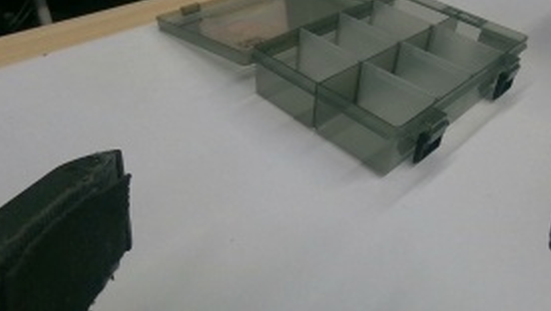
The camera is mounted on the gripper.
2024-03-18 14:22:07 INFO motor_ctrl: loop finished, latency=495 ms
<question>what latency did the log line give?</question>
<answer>495 ms</answer>
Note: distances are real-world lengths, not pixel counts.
<question>What is the distance between pixel (248, 154) and pixel (112, 298), measured point to point?</question>
<answer>Approx. 12.1 cm</answer>
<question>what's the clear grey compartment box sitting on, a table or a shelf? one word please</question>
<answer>table</answer>
<question>What's the range from the camera to the box at (394, 96)?</question>
<answer>Approx. 29.9 cm</answer>
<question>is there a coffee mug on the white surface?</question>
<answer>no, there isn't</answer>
<question>Now find how far pixel (468, 274) is from the box at (394, 96).</question>
<answer>Approx. 12.7 cm</answer>
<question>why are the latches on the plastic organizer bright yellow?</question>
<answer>they aren't yellow, the latches on the organizer are black.</answer>
